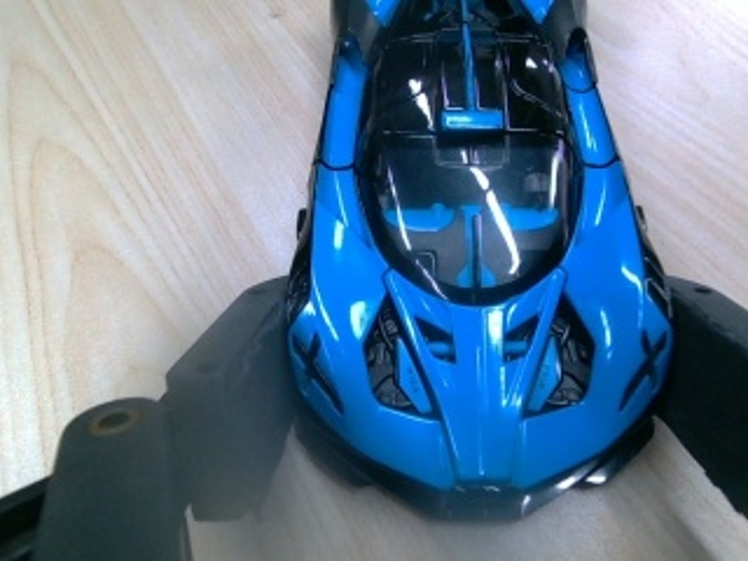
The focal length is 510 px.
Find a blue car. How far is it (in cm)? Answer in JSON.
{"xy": [480, 309], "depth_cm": 8.6}
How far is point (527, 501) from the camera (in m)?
0.08
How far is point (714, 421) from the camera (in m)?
0.07
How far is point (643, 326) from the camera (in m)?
0.08
